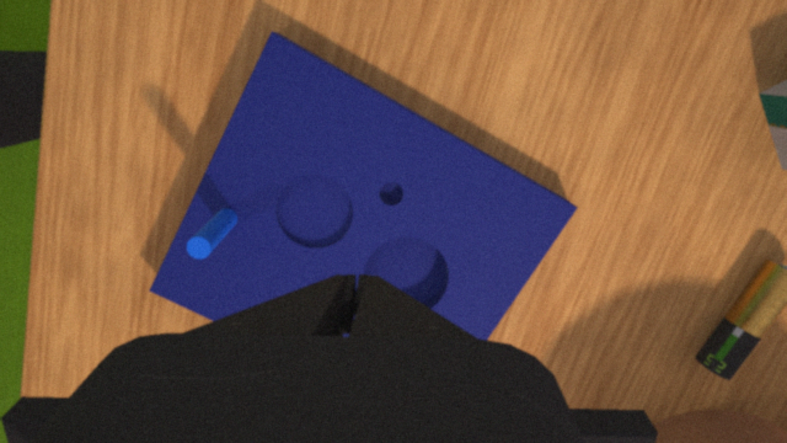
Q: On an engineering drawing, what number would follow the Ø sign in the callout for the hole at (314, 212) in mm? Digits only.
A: 39
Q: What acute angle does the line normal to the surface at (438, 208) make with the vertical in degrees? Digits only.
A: 0
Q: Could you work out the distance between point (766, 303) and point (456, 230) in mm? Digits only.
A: 176
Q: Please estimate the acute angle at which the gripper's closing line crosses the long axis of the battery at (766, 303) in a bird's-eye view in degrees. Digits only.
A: 65
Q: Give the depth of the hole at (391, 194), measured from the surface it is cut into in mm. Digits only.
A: 6
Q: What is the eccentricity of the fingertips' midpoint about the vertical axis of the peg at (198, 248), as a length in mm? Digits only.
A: 77
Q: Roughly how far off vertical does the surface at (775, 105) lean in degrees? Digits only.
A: 0
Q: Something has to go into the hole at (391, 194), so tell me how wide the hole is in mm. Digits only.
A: 12
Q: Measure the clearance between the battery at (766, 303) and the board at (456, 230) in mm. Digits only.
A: 116
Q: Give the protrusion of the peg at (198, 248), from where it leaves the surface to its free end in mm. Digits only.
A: 45
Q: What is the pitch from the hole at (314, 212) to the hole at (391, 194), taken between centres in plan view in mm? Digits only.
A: 41
